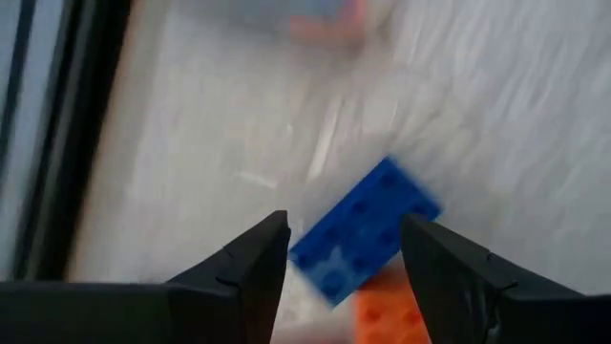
Range to point (430, 111) in cm? No need to be exact. Answer: 14
Please tell me the depth of point (383, 139) as seen from the camera. [cm] No need to be exact. Answer: 14
What's the distance to point (235, 120) from the camera position in cm? No need to be exact. Answer: 16
Report the depth value at point (495, 76). [cm] No need to be exact. Answer: 13
Depth to point (242, 177), please. [cm] No need to be exact. Answer: 16
